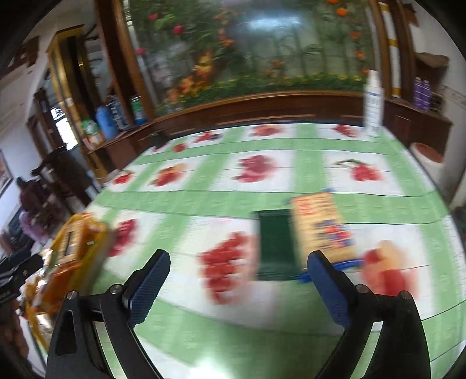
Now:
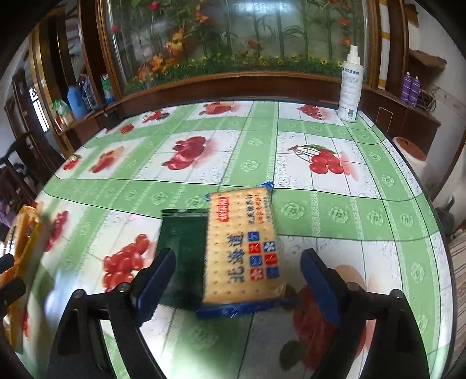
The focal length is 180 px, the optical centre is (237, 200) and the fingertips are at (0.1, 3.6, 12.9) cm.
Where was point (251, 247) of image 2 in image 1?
[332, 229]
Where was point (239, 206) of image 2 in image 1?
[314, 204]
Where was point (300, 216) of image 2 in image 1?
[352, 210]
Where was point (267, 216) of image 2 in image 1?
[335, 209]
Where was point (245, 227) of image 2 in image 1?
[323, 217]
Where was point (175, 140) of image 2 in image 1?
[238, 159]
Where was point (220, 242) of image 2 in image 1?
[310, 228]
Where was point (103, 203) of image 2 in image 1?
[183, 210]
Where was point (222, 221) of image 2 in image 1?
[307, 214]
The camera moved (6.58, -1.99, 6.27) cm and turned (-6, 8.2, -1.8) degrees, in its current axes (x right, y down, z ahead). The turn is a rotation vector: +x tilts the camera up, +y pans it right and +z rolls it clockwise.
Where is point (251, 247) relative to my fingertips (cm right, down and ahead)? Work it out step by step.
In image 1: (332, 229)
Lens distortion: too large to triangulate
Depth by eye ≈ 13.0 cm
Right of the camera = (x − centre x) × depth / focal length = (251 − 237) × 13.0 / 180 = 1.0 cm
Down from the camera = (y − centre y) × depth / focal length = (247 − 200) × 13.0 / 180 = 3.4 cm
Offset = (right, down, depth) − fingertips = (1.0, 3.4, 13.0) − (0.1, 3.6, 12.9) = (0.9, -0.2, 0.1) cm
Would closing now pinch that exact spot? yes
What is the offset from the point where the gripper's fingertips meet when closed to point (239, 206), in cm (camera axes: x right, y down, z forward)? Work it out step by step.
In image 1: (314, 204)
Lens distortion: too large to triangulate
Depth by eye ≈ 15.8 cm
Right of the camera = (x − centre x) × depth / focal length = (239 − 237) × 15.8 / 180 = 0.2 cm
Down from the camera = (y − centre y) × depth / focal length = (206 − 200) × 15.8 / 180 = 0.5 cm
Offset = (right, down, depth) − fingertips = (0.2, 0.5, 15.8) − (0.1, 3.6, 12.9) = (0.1, -3.1, 2.9) cm
Would closing now pinch that exact spot? no
